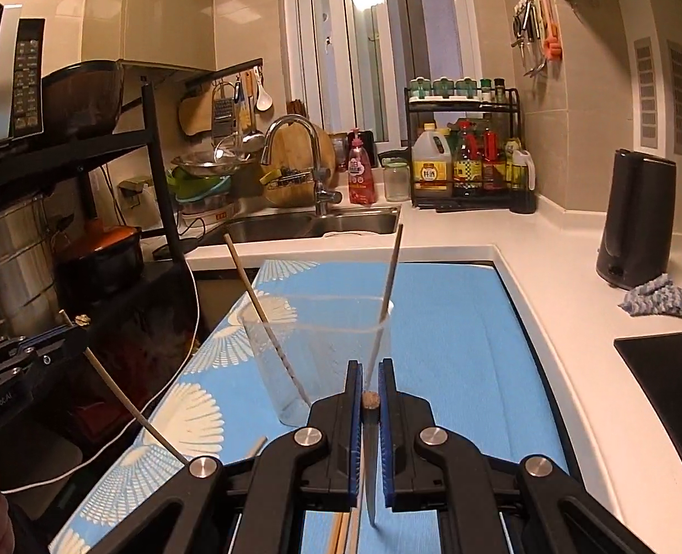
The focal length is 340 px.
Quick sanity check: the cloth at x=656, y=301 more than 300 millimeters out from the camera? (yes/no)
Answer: yes
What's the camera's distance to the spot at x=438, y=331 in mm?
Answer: Depth: 521 millimeters.
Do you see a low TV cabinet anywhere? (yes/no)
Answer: no
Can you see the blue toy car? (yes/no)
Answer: no
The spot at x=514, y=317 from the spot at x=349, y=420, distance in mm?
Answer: Looks like 536 millimeters.
